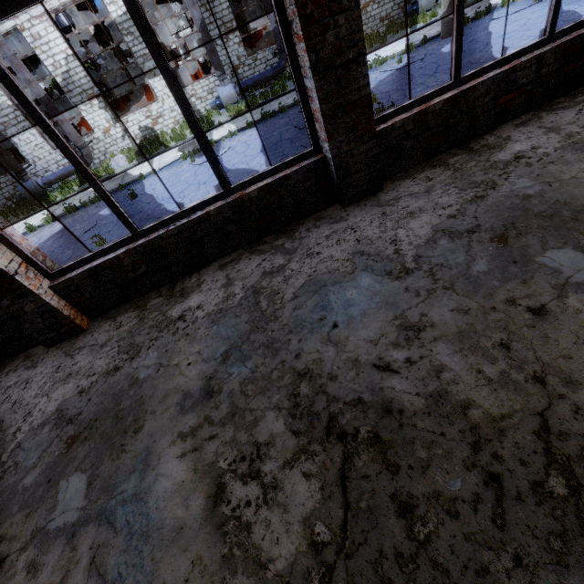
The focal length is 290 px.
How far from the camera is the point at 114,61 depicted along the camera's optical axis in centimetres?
2978

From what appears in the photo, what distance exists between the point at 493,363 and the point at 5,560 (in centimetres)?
389

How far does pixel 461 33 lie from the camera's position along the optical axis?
3375 millimetres

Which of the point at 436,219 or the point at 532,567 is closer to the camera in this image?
the point at 532,567

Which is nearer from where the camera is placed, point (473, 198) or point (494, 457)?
point (494, 457)

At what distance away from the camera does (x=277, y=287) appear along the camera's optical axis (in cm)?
333

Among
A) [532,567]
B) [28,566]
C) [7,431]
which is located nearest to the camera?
[532,567]

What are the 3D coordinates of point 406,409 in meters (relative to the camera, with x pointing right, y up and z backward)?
(0.79, -0.81, -2.02)

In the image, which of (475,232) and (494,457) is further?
(475,232)

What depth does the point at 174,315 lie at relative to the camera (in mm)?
3615

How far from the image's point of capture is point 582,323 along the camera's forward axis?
202 centimetres

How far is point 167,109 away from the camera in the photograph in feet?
61.2

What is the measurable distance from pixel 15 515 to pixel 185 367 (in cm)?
175

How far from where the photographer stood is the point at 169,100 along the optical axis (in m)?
18.4

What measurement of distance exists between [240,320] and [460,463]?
2229 mm

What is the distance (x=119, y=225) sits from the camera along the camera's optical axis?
10.2 m

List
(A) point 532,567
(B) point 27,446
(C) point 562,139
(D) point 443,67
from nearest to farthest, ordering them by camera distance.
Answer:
(A) point 532,567, (B) point 27,446, (C) point 562,139, (D) point 443,67

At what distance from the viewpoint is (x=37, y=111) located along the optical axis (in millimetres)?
2773

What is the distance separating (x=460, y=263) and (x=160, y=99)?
858 inches

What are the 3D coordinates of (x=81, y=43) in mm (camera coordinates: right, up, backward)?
(-19944, 23578, -27688)

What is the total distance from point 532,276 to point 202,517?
3.09m

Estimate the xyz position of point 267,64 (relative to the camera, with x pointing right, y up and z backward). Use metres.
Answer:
(-1.55, 14.57, -18.69)

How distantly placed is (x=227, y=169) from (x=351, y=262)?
350 inches
